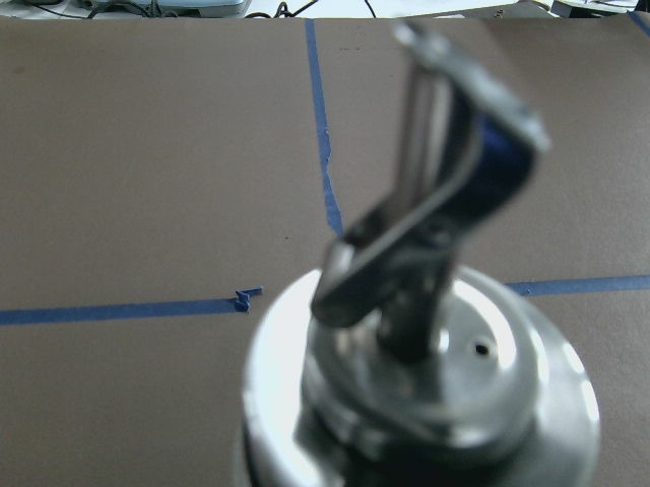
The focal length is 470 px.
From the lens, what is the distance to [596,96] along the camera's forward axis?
0.455 meters

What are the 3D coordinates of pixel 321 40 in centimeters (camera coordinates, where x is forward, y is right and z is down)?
(51.5, -0.5, -22.2)

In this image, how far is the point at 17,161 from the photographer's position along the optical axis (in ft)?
1.169

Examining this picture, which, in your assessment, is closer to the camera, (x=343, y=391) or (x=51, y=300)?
(x=343, y=391)

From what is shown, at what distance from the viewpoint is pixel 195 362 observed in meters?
0.251

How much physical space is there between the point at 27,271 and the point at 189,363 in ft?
0.411

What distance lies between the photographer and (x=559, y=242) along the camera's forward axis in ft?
1.053

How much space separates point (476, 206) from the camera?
10.0cm

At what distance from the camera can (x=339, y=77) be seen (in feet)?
1.510

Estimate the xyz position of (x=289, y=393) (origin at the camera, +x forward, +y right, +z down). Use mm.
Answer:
(139, -11, 45)

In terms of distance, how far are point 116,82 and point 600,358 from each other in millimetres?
447

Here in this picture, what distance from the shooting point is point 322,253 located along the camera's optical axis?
0.306 meters

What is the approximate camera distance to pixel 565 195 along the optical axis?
0.355 m

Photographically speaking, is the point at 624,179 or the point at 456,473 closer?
the point at 456,473

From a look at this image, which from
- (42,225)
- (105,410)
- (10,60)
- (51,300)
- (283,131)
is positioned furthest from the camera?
(10,60)

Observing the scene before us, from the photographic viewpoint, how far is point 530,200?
1.145 ft

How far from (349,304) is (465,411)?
0.040 meters

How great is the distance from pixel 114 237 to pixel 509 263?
25.9 cm

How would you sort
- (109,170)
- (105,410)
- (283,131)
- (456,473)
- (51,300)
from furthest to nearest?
(283,131) → (109,170) → (51,300) → (105,410) → (456,473)

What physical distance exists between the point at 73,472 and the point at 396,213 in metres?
0.199

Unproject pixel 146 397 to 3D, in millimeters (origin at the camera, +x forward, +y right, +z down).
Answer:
(237, -90, 78)

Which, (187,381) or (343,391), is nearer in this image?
(343,391)

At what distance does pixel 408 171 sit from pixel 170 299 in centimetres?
21.0
